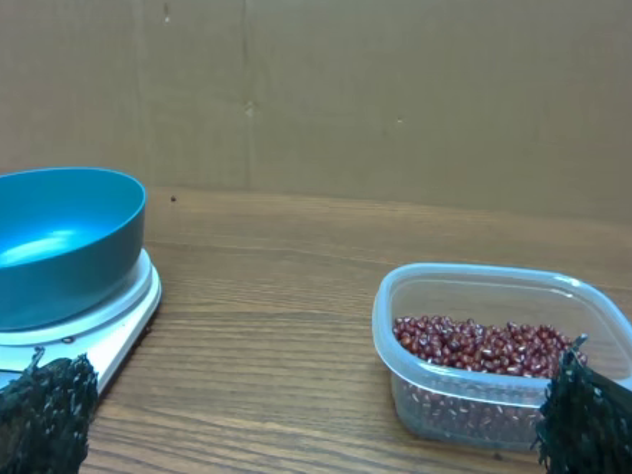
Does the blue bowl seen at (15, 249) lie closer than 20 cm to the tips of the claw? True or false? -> False.
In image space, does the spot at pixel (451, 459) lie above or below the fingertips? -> Below.
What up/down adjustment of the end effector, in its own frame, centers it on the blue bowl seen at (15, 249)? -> 12.1 cm down.
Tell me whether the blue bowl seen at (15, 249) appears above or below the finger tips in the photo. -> Above.
